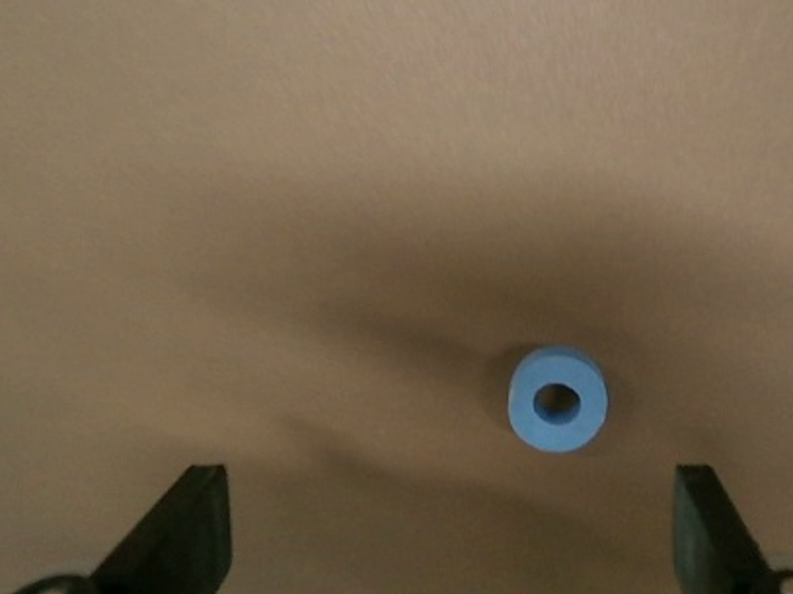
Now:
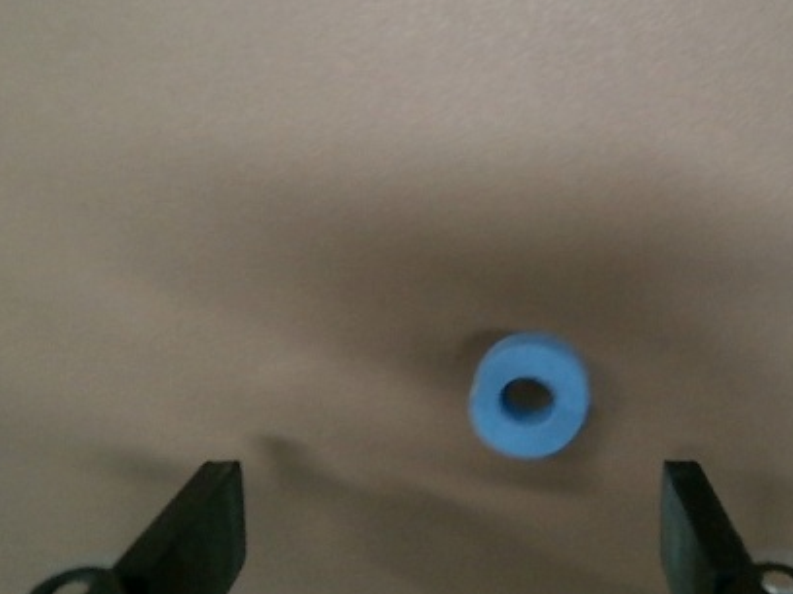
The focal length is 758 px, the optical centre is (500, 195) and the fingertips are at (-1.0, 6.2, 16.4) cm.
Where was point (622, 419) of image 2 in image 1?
[636, 418]
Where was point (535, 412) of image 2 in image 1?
[563, 413]
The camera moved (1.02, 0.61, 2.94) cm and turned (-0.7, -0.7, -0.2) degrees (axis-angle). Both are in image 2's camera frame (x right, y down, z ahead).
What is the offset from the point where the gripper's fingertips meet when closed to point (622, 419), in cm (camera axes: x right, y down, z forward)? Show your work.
Match in image 1: (636, 418)
Lens distortion: small
Corrected for the turn = (636, 418) rotated by (0.7, 0.7, 0.2) degrees = (644, 409)
Disparity in x = 644 − 622 = 22 px
Pixels from centre = 644 − 500 = 144 px
Depth = (focal length × move right − pixels from centre × move ahead) / disparity = (758 × 1.02 − 144 × 2.94) / 22 = (773.16 − 423.36) / 22 = 349.8 / 22 = 15.9 cm
Right of the camera = (x − centre x) × depth / focal length = (622 − 500) × 15.9 / 758 = 2.6 cm
Down from the camera = (y − centre y) × depth / focal length = (419 − 195) × 15.9 / 758 = 4.7 cm
From the fingertips = (right, down, depth) − fingertips = (2.6, 4.7, 15.9) − (-1.0, 6.2, 16.4) = (3.6, -1.5, -0.5) cm
Between the fingers? maybe
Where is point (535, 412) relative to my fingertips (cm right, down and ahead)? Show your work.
Match in image 1: (563, 413)
Lens distortion: small
Corrected for the turn = (563, 413) rotated by (0.7, 0.7, 0.2) degrees = (571, 403)
Disparity in x = 571 − 535 = 36 px
Pixels from centre = 571 − 500 = 71 px
Depth = (focal length × move right − pixels from centre × move ahead) / disparity = (758 × 1.02 − 71 × 2.94) / 36 = (773.16 − 208.74) / 36 = 564.42 / 36 = 15.7 cm
Right of the camera = (x − centre x) × depth / focal length = (535 − 500) × 15.7 / 758 = 0.7 cm
Down from the camera = (y − centre y) × depth / focal length = (412 − 195) × 15.7 / 758 = 4.5 cm
From the fingertips = (right, down, depth) − fingertips = (0.7, 4.5, 15.7) − (-1.0, 6.2, 16.4) = (1.7, -1.7, -0.7) cm
Between the fingers? maybe
